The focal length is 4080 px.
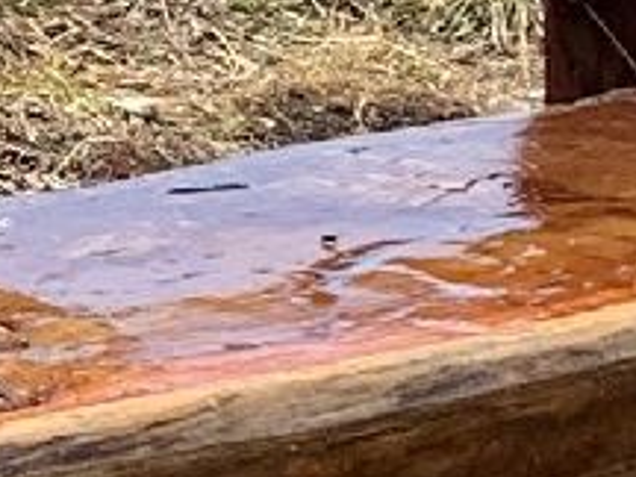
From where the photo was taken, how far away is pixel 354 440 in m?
2.57

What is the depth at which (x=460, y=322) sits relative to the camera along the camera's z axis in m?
2.68

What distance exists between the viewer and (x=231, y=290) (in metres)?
2.72

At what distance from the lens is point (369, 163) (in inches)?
121

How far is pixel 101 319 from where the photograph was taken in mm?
2625

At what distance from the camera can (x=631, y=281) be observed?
2808 millimetres

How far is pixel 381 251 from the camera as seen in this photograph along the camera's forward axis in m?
2.84

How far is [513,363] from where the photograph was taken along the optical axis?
104 inches

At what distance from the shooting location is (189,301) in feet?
8.79
